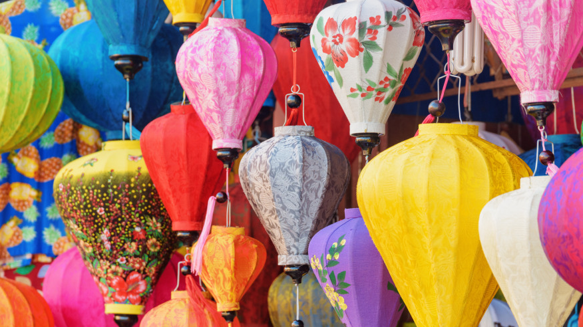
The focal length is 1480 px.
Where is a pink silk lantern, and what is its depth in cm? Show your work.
Pixel: (227, 78)
Edges: (224, 18), (232, 153)
Apparent size = sqrt((232 - 224)^2 + (153 - 18)^2) = 135 px
Real size ≈ 23.0 cm
Depth = focal length * real size / apparent size = 1480 * 23.0 / 135 = 252.1 cm
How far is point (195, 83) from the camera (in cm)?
253.3
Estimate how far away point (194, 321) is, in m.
2.677
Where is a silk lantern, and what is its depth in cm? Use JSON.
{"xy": [437, 227], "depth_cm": 215.9}
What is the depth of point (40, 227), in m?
3.281
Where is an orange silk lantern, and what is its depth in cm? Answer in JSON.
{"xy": [230, 284], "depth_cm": 258.1}
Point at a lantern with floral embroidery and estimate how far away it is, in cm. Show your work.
Pixel: (117, 224)
Edges: (102, 147), (136, 320)
Apparent size = sqrt((136 - 102)^2 + (320 - 147)^2) = 176 px
Real size ≈ 33.4 cm
Depth = focal length * real size / apparent size = 1480 * 33.4 / 176 = 280.9 cm
